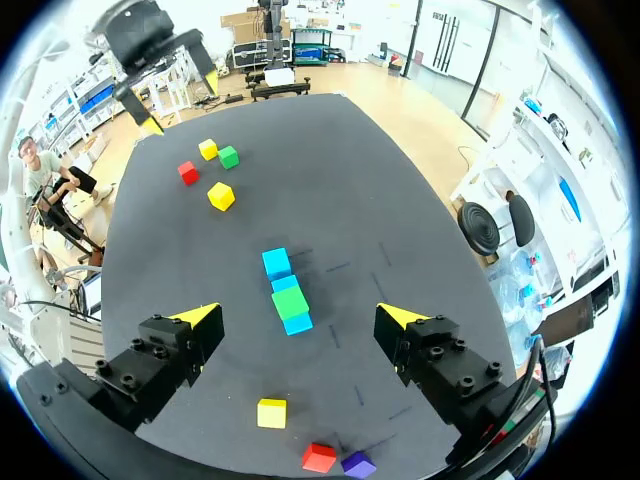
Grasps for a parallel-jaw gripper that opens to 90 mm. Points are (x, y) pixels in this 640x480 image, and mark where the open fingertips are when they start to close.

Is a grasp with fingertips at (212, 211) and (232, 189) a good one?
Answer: Yes

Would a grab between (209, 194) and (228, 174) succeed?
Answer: No

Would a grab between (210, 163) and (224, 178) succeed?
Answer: No

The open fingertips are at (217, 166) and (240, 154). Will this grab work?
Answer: Yes

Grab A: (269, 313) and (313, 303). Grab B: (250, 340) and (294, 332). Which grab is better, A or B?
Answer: A

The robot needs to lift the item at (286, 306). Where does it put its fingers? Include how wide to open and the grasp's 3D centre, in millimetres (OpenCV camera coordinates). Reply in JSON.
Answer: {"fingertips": [[270, 315], [312, 299]], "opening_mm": 51, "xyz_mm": [-16, 86, 230]}

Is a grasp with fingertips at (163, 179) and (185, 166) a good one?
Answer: No

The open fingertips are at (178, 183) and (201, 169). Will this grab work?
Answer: Yes

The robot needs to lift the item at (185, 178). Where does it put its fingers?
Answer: [[179, 182], [200, 169]]

